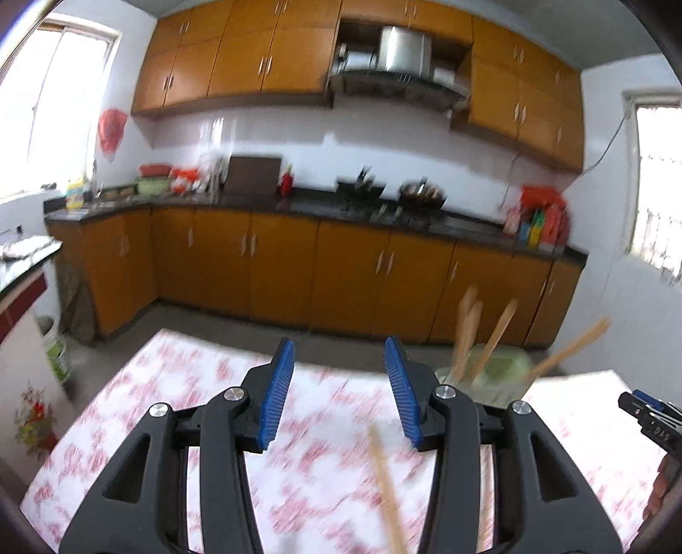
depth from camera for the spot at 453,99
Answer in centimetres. Close to 128.9cm.
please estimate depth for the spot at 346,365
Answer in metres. It's 1.415m away.
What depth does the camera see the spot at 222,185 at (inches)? Estimated at 72.3in.
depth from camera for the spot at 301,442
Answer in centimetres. About 30.2cm from the camera.
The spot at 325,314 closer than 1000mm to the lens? no
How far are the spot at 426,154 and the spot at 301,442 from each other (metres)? Estimated: 1.955m.
